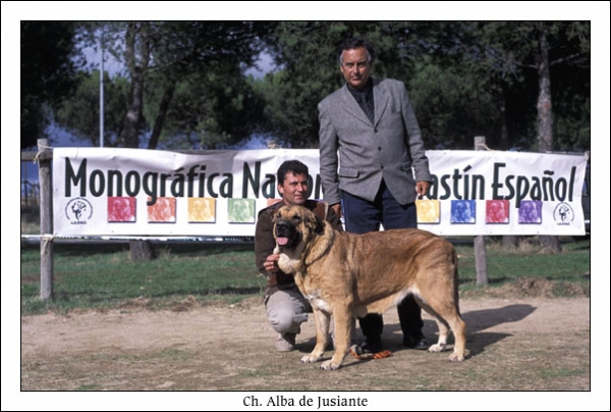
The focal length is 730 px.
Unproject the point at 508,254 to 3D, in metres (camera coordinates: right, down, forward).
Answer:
(4.88, 1.16, 17.62)

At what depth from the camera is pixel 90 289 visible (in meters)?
11.5

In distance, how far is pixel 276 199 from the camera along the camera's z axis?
406 inches

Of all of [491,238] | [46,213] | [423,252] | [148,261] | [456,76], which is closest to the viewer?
[423,252]

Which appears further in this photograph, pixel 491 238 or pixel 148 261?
pixel 491 238

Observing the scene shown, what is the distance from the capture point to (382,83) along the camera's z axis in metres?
6.68

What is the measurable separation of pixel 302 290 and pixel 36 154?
5.22 metres

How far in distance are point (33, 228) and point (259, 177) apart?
1616cm

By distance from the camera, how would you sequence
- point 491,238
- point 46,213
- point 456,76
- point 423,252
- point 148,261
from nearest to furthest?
point 423,252 → point 46,213 → point 148,261 → point 491,238 → point 456,76

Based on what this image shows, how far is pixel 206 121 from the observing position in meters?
35.8

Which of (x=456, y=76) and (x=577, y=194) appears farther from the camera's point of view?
(x=456, y=76)

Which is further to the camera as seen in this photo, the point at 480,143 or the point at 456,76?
the point at 456,76

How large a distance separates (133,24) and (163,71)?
162 cm

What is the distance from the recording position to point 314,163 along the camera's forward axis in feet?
34.0

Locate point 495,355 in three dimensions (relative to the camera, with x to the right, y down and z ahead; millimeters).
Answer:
(1677, 1317, 6484)

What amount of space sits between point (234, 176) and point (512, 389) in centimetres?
581

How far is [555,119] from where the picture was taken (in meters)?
25.9

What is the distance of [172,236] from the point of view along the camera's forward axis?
10.0 m

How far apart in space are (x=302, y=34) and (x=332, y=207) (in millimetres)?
11728

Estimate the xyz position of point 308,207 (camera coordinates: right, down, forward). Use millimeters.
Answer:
(23, 14, 6633)

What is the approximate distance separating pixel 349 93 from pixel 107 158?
14.6 ft

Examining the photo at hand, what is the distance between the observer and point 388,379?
18.4 feet

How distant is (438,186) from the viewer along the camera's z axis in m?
10.7
